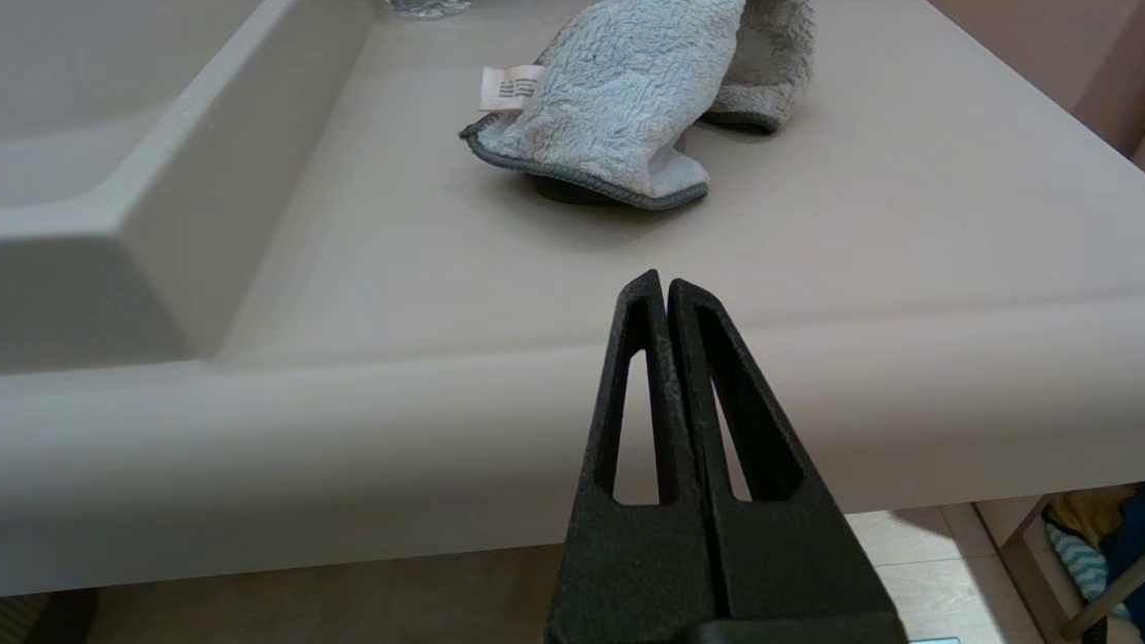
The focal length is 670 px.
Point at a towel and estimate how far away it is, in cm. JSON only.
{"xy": [686, 50], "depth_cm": 25.9}
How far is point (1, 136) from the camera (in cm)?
45.4
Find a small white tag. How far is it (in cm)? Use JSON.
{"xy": [507, 81], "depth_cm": 27.8}
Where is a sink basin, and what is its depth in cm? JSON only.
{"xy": [157, 60], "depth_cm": 44.0}
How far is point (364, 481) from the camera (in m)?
0.209
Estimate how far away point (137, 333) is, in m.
0.211
